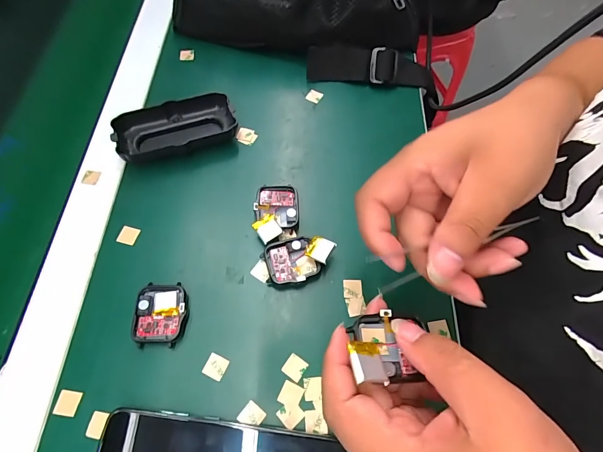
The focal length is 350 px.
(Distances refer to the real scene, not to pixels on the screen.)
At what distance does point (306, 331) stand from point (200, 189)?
163 mm

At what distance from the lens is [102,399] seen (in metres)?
0.248

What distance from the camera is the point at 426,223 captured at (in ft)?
0.684

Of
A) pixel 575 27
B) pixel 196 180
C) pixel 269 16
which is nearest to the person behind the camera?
pixel 575 27

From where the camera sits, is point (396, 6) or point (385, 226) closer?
point (385, 226)

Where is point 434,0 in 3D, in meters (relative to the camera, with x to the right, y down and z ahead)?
(0.290, -0.490, 0.757)

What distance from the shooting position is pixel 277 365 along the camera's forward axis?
10.33 inches

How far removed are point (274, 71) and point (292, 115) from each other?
72 mm

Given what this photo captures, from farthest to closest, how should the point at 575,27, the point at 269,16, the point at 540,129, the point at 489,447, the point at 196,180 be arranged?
the point at 269,16, the point at 196,180, the point at 575,27, the point at 540,129, the point at 489,447

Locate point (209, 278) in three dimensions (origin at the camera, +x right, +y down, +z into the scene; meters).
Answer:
(-0.077, 0.044, 0.291)

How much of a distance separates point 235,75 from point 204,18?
0.066 meters

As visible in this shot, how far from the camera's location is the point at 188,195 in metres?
0.325

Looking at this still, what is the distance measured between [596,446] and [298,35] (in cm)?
41.2

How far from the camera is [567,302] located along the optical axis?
214 millimetres

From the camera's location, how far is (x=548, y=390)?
21.4 cm

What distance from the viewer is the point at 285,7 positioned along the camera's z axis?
1.188ft

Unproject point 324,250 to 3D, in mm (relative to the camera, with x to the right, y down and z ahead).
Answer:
(19, 20, 284)

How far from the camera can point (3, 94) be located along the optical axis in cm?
116.0

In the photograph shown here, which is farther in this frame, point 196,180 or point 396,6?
point 396,6

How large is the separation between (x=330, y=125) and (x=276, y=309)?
19.8cm

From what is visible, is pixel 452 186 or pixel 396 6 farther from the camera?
pixel 396 6

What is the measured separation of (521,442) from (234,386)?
0.589 feet

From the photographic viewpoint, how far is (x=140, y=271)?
0.948ft
